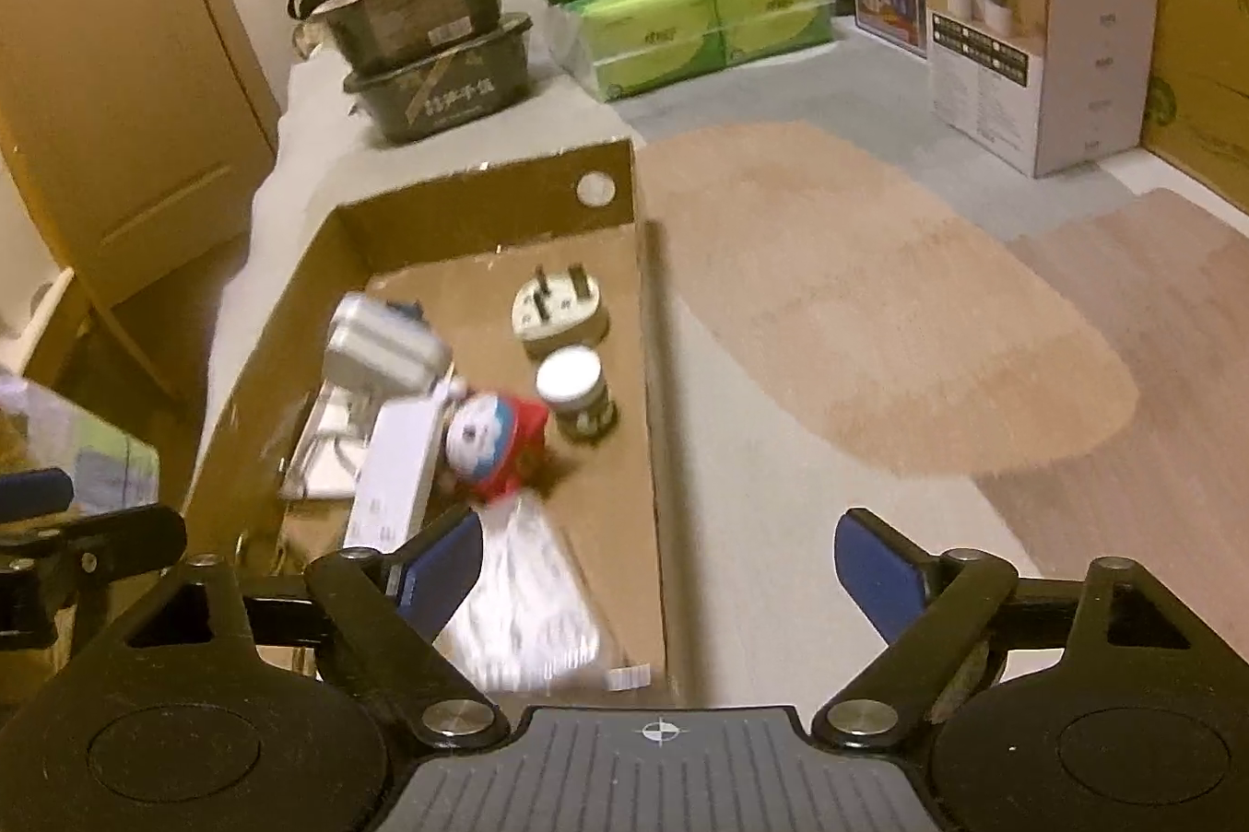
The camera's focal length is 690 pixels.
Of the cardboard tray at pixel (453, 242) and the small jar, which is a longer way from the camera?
cardboard tray

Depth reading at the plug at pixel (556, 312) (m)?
0.370

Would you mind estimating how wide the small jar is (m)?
0.029

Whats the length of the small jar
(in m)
0.046

